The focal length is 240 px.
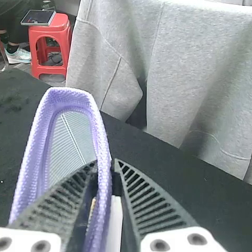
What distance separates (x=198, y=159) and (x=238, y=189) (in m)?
0.096

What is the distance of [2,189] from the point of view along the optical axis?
458 millimetres

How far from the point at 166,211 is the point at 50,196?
49 mm

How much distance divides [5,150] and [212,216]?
444 mm

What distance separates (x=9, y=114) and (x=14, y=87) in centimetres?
11.6

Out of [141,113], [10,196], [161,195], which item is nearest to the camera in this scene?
[161,195]

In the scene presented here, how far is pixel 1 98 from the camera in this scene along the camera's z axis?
0.642 m

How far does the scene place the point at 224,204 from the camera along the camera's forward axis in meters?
0.443

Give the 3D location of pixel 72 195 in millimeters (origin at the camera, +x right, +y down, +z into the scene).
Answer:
(-24, 31, 105)

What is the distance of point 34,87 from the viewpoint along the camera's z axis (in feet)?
2.228

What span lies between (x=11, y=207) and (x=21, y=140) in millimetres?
160

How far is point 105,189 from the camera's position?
126 mm

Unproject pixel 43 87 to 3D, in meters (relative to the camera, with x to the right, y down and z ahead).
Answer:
(-0.237, -0.111, 0.682)

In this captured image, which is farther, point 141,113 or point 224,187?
point 141,113

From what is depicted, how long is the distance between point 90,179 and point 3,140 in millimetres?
497

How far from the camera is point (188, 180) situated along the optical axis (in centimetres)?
47.7

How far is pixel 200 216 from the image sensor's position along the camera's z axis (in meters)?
0.427

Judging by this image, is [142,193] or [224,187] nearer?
[142,193]

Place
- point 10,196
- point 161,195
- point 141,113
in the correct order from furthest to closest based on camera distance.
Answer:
point 141,113 → point 10,196 → point 161,195

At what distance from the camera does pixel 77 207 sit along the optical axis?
3.83 inches

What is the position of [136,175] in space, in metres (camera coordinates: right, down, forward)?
(0.005, 0.025, 0.121)

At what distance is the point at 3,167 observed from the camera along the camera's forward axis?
49.2 cm

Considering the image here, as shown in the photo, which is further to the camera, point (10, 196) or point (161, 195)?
point (10, 196)
